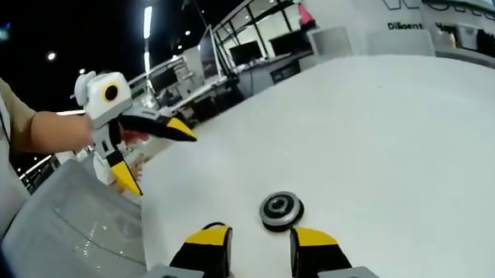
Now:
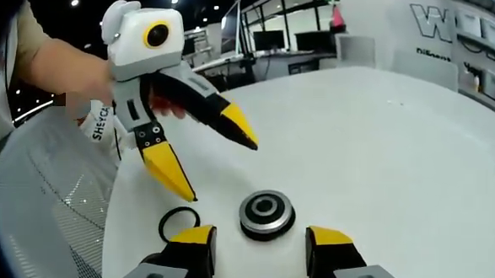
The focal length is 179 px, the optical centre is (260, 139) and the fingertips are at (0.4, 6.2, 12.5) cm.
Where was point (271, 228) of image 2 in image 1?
[285, 220]
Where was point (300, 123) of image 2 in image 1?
[294, 129]
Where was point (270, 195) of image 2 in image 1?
[281, 195]
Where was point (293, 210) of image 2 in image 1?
[300, 203]
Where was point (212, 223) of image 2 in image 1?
[229, 225]
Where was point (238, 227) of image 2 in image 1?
[260, 224]
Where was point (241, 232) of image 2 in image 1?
[263, 228]
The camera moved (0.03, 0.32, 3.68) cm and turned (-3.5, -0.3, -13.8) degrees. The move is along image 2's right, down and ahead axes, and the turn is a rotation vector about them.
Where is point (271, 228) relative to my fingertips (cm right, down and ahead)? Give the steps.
Match in image 1: (285, 220)
Lens distortion: small
Without the rotation = (285, 220) rotated by (3.5, 0.3, 13.8) degrees = (267, 211)
Disparity in y = 211 − 228 = -17 px
Pixels from centre = 211 − 139 = 72 px
Depth = (focal length × move down − pixels from centre × move ahead) / disparity = (179 × 0.32 − 72 × 3.68) / (-17) = (57.28 − 264.96) / (-17) = -207.68 / (-17) = 12.2 cm
Right of the camera ≈ 0.8 cm
Down from the camera ≈ 6.7 cm
Offset = (right, down, depth) − fingertips = (0.8, 6.7, 12.2) − (0.4, 6.2, 12.5) = (0.4, 0.5, -0.3) cm
Between the fingers? yes
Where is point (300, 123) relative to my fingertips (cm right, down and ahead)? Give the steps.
Match in image 1: (294, 129)
Lens distortion: small
Without the rotation = (294, 129) rotated by (3.5, 0.3, 13.8) degrees = (298, 127)
Disparity in y = 127 − 123 = 4 px, too small to triangulate
Estimated depth ≈ 29.8 cm
Right of the camera = (x − centre x) × depth / focal length = (300 − 260) × 29.8 / 179 = 6.7 cm
Down from the camera = (y − centre y) × depth / focal length = (123 − 139) × 29.8 / 179 = -2.7 cm
Offset = (right, down, depth) − fingertips = (6.7, -2.7, 29.8) − (0.4, 6.2, 12.5) = (6.3, -8.9, 17.3) cm
Between the fingers? no
